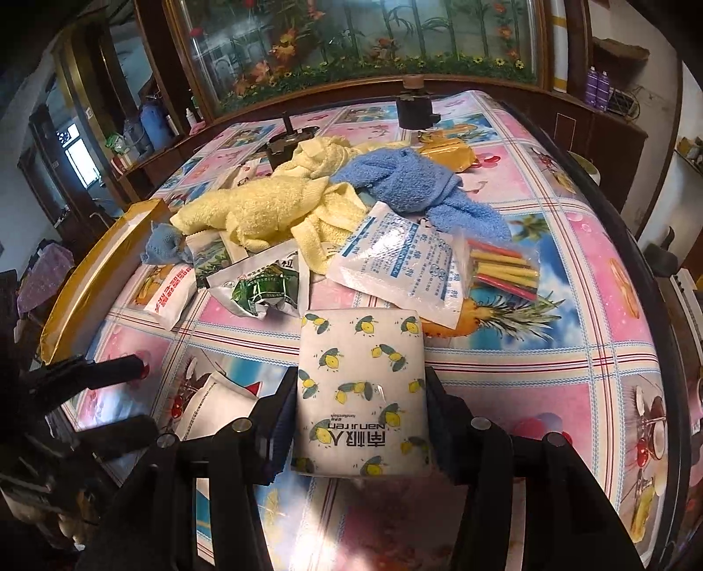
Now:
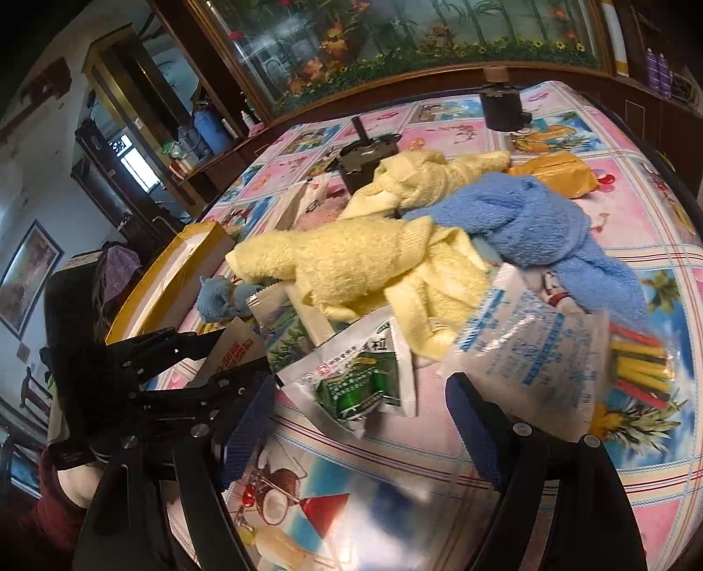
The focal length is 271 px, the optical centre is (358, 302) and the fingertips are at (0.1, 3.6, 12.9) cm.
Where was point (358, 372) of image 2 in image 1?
[268, 273]
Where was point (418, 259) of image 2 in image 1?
[315, 203]
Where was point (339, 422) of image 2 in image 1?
[248, 311]
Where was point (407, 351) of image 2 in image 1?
[307, 270]
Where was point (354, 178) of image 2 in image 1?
[277, 157]
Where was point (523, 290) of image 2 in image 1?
[388, 212]
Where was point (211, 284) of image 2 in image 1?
[164, 228]
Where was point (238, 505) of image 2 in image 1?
[168, 418]
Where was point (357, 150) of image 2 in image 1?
[283, 138]
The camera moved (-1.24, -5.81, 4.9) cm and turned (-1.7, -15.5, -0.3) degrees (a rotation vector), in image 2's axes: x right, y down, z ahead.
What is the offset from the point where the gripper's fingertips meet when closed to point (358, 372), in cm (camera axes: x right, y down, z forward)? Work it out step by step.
Match in image 1: (268, 273)
Lens distortion: small
Corrected for the turn = (268, 273) rotated by (1.7, 15.5, 0.3) degrees = (344, 266)
Parallax in y = 266 - 372 = -106 px
Pixels from centre = 266 - 302 = -36 px
Depth = (focal length × move down - pixels from centre × move ahead) / parallax = (271 × (-5.81) - (-36) × 4.9) / (-106) = (-1574.51 - (-176.4)) / (-106) = -1398.11 / (-106) = 13.2 cm
Right of the camera = (x - centre x) × depth / focal length = (358 - 358) × 13.2 / 271 = 0.0 cm
Down from the camera = (y - centre y) × depth / focal length = (372 - 302) × 13.2 / 271 = 3.4 cm
Offset = (right, down, depth) - fingertips = (0.0, 3.4, 13.2) - (0.1, 3.6, 12.9) = (-0.1, -0.2, 0.3) cm
Between the fingers? yes
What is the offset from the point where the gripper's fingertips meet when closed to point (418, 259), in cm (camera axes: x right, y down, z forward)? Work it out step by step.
Match in image 1: (315, 203)
Lens distortion: too large to triangulate
Depth by eye ≈ 14.3 cm
Right of the camera = (x - centre x) × depth / focal length = (418 - 358) × 14.3 / 271 = 3.2 cm
Down from the camera = (y - centre y) × depth / focal length = (259 - 302) × 14.3 / 271 = -2.3 cm
Offset = (right, down, depth) - fingertips = (3.2, -2.3, 14.3) - (0.1, 3.6, 12.9) = (3.1, -5.9, 1.4) cm
Between the fingers? no
